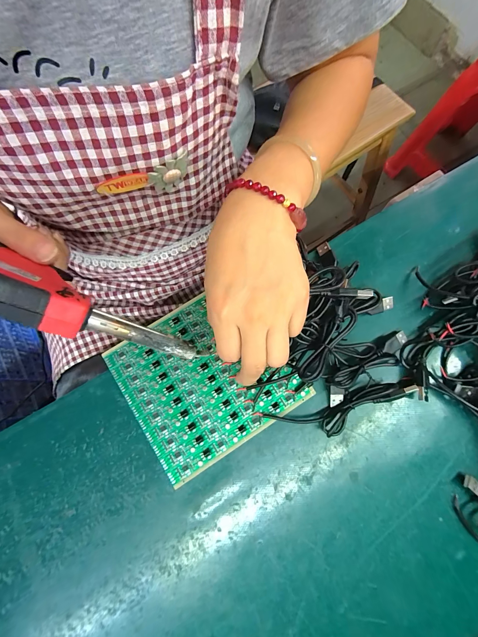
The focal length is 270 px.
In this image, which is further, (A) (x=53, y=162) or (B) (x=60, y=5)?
(A) (x=53, y=162)

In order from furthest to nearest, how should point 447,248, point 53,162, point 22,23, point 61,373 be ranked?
point 61,373 → point 447,248 → point 53,162 → point 22,23

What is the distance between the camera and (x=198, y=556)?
0.748 feet

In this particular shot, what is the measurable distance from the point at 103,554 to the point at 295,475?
0.179 meters

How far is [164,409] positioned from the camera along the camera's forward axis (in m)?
0.249

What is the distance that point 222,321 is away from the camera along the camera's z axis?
18.2cm

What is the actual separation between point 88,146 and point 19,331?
101.9 centimetres

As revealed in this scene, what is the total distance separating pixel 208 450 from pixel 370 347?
17.6 centimetres

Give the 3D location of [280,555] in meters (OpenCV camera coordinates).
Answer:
(0.035, 0.203, 0.228)

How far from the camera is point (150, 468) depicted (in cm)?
24.1

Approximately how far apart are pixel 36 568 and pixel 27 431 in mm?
111

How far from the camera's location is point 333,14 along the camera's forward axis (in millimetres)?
202

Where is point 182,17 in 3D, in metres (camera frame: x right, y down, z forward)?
(-0.030, -0.163, 0.144)

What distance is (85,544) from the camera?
9.08 inches

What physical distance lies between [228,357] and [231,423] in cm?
8.2

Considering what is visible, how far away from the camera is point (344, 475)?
24.1 centimetres

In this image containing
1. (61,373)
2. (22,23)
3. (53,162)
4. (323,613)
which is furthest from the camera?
(61,373)

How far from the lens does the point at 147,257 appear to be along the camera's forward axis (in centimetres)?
31.1

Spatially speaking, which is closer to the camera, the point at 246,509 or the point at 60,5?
the point at 60,5

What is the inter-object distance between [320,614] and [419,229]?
14.53 inches

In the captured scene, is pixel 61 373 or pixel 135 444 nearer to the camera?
pixel 135 444

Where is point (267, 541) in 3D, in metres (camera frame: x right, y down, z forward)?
(0.025, 0.194, 0.230)

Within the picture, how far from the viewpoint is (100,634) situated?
0.217 m
